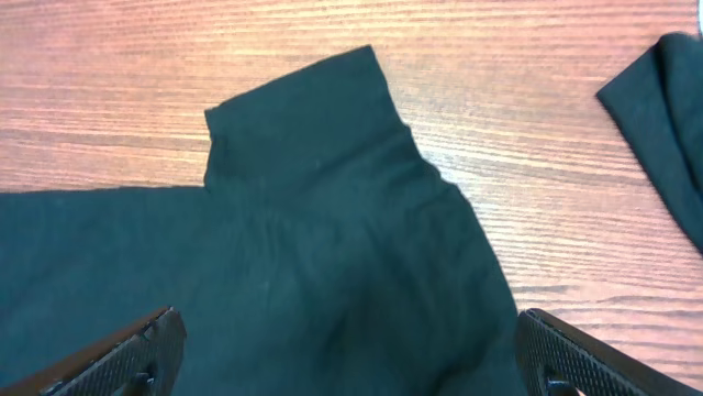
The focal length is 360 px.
TCP proximity winner the black fabric at [650, 98] vs the black cloth at [321, 263]:
black cloth
